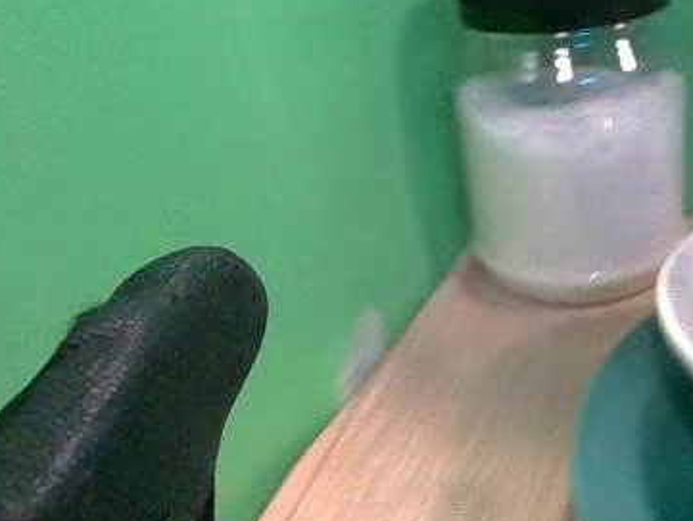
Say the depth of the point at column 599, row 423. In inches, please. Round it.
10 in.

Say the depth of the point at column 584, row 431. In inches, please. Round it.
9 in.

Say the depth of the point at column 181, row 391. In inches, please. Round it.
3 in.

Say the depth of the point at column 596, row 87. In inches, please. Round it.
12 in.

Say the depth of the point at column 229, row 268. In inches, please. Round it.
4 in.

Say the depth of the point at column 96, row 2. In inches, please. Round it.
9 in.

